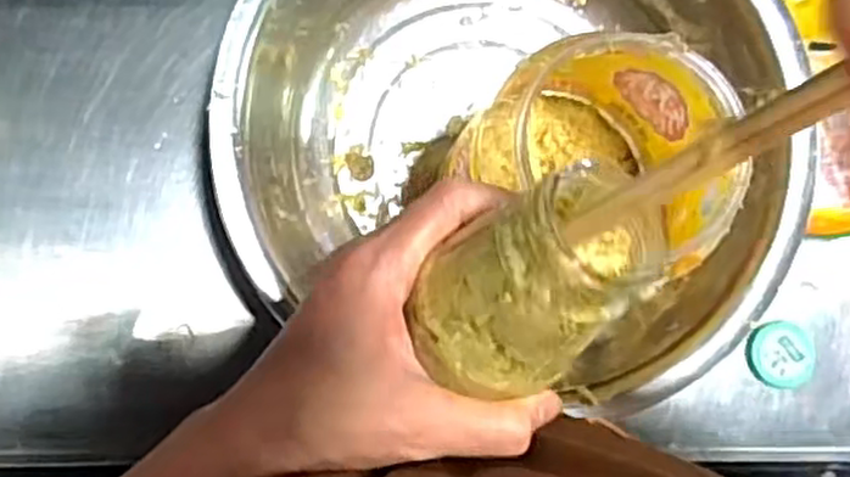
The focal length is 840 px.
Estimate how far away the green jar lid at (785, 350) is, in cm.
63.8
